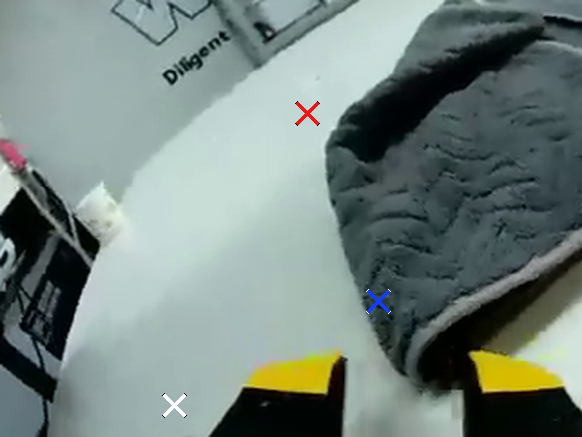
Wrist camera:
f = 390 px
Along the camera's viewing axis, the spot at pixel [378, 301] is 0.143 meters out.
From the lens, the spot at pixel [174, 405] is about 0.211 meters away.
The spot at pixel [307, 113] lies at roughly 0.440 meters from the camera.
